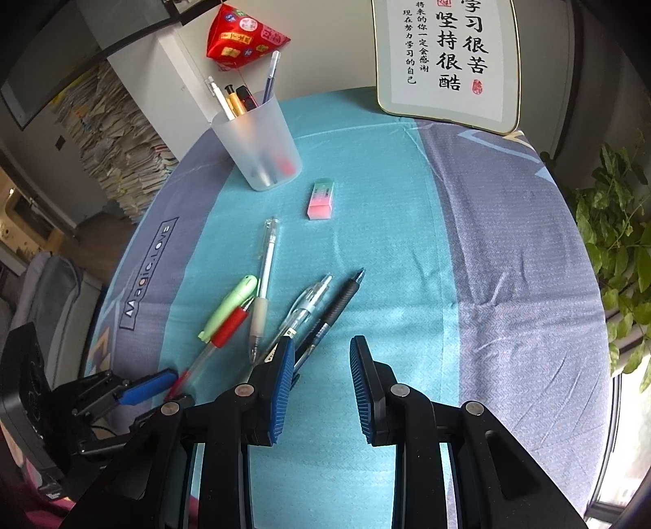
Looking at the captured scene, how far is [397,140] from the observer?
25.0cm

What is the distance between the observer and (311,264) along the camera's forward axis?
200mm

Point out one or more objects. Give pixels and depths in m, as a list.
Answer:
- black pen (329,317): 0.166 m

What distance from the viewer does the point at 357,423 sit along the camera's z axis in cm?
13.5

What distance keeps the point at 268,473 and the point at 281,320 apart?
0.114 m

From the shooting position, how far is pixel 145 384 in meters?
0.156

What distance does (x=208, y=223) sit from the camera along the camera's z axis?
0.267m

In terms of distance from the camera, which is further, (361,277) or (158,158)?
(158,158)

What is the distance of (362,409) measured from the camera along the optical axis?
0.081m

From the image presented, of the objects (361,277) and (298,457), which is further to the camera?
(361,277)

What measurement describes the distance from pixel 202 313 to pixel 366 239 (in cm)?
15.7

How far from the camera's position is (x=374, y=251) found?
191mm

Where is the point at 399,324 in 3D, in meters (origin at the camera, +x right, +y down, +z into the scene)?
(0.050, 0.030, 0.158)

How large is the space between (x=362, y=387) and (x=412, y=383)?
0.236 ft

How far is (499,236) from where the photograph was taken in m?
0.165

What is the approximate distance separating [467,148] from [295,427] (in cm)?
31.1

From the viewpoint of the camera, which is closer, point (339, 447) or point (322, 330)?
point (339, 447)

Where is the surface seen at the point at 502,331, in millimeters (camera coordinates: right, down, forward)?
(118, 35, 133)
